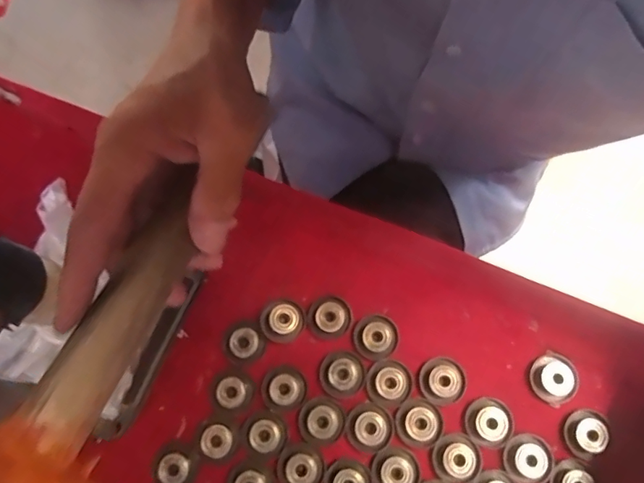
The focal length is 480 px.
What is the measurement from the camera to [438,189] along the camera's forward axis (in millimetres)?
498

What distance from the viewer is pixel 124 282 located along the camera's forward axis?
0.729ft

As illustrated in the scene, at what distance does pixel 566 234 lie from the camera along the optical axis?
1320 millimetres

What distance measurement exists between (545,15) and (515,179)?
0.869 feet

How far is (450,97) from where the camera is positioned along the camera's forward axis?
378 millimetres

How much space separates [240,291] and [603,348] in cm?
27.6

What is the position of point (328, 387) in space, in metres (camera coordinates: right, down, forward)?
(0.005, 0.106, 0.346)

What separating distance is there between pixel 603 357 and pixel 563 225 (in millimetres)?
1087

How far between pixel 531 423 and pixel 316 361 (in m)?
0.16

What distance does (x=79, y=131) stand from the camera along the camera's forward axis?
0.41m

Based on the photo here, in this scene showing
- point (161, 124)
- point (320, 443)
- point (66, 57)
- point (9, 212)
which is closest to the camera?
point (161, 124)

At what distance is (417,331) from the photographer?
1.180ft

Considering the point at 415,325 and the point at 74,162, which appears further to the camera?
the point at 74,162

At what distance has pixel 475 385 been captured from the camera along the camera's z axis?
0.35 m

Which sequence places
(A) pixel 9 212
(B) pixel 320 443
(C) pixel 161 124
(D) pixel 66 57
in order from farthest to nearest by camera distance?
(D) pixel 66 57 > (A) pixel 9 212 > (B) pixel 320 443 > (C) pixel 161 124

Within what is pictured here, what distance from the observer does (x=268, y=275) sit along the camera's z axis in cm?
37.4

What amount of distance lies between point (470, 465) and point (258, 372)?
0.16 m

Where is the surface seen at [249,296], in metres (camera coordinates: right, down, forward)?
(-0.056, 0.043, 0.370)

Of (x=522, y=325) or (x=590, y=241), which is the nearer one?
(x=522, y=325)

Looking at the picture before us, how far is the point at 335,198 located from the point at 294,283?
0.20 metres

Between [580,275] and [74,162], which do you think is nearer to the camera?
[74,162]

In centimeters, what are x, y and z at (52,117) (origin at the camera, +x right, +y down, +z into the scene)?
(-23.3, -10.7, 41.3)

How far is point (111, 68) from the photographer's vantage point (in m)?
1.35
